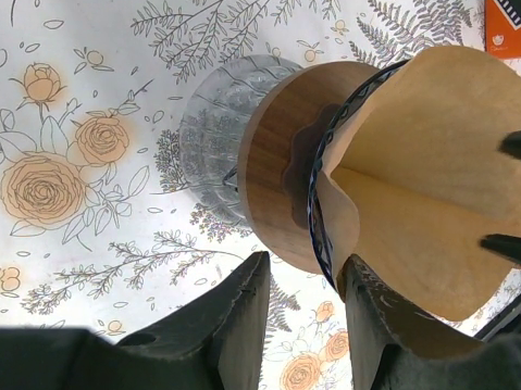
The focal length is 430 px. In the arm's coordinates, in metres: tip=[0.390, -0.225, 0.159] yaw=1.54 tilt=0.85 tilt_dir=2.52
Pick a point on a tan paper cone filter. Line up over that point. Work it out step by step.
Tan paper cone filter: pixel (416, 184)
Spot straight below the gripper: (305, 262)
Error right in the picture ~ 0.061 m
Error up in the picture ~ 0.023 m
Picture right, in the arm's axes = (cos(yaw), sin(yaw)) = (cos(1.54), sin(1.54)) = (0.031, 1.000)
Picture up, in the arm's axes = (-sin(yaw), cos(yaw)) = (-1.000, 0.031)
Move = error right * picture right + error up * picture up = 0.061 * (0.031, 1.000) + 0.023 * (-1.000, 0.031) = (-0.021, 0.062) m
Target = tip + move = (0.390, -0.225) + (-0.021, 0.062) = (0.369, -0.163) m
Distance to move = sqrt((-0.021)**2 + 0.062**2) = 0.065 m
Lined up already (within 0.02 m)? 0.065 >= 0.02, so no
